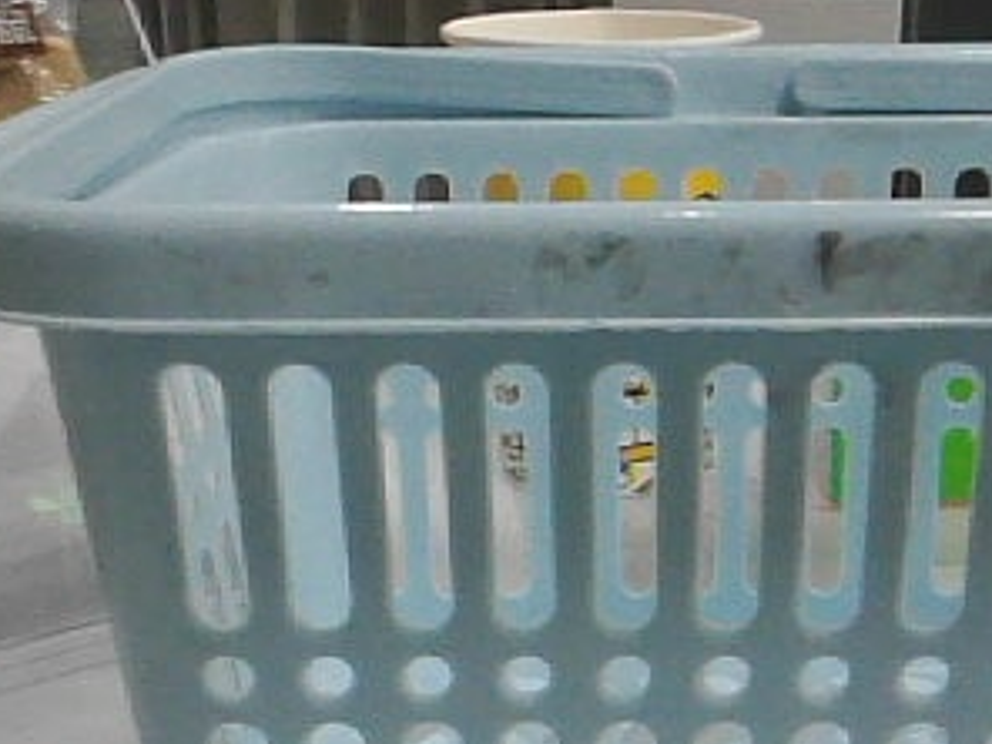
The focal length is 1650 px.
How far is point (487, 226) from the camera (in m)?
0.257
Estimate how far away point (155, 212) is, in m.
0.257
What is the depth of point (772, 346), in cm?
28.4
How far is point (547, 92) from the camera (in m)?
0.461
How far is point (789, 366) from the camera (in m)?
0.285
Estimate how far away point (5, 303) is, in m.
0.269
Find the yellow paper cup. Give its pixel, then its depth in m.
(524, 28), 0.669 m
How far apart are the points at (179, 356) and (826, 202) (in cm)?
11.5
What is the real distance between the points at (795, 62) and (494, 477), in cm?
22.1
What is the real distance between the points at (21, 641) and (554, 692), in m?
0.283
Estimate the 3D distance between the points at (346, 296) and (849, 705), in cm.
12.3
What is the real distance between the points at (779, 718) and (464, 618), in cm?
6.3
